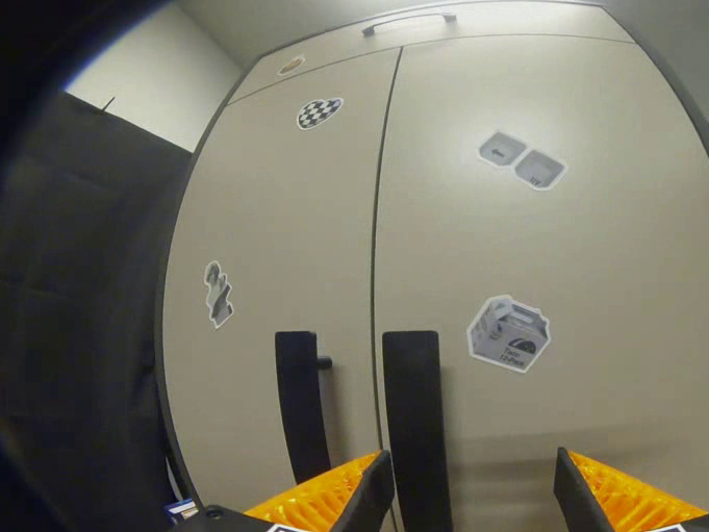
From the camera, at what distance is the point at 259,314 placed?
25.0 cm

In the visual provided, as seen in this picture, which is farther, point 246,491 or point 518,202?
point 246,491

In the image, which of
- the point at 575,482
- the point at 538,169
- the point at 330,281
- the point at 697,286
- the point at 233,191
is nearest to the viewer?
the point at 575,482

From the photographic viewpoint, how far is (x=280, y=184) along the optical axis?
0.278 meters

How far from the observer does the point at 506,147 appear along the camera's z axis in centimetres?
19.3

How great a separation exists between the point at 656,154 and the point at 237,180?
13.74 inches

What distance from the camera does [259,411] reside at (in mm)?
231

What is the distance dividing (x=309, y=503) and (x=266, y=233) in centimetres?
22.0

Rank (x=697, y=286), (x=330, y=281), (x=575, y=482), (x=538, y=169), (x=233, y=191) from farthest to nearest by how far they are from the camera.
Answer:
(x=233, y=191) > (x=330, y=281) > (x=538, y=169) > (x=697, y=286) > (x=575, y=482)

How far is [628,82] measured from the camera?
16.4 cm

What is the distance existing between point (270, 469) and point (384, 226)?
0.223 meters

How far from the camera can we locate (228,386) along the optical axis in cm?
25.3

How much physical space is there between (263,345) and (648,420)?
0.260 m

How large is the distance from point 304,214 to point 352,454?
192 mm

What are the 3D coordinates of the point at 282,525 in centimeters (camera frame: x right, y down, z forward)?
(-3.2, 8.2, 7.1)

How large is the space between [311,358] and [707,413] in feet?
0.786

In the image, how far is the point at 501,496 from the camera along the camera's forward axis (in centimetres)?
13.6

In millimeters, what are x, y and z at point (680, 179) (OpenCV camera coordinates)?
(192, -77, 131)

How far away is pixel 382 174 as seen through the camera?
230mm

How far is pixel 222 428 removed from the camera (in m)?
0.250

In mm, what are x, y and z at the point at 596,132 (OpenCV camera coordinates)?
(147, -112, 167)

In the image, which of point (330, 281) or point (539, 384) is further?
point (330, 281)

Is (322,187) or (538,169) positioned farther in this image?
(322,187)
